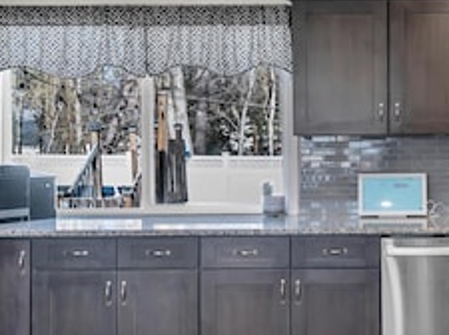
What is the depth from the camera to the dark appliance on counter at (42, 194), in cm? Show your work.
Opposite edges: (42, 174), (42, 219)
True span parallel to the image plane: about 27.8 cm
Apparent span = 219 - 174 = 45 px
Focal length: about 690 px
Depth = focal length * true span / apparent span = 690 * 27.8 / 45 = 426.3 cm
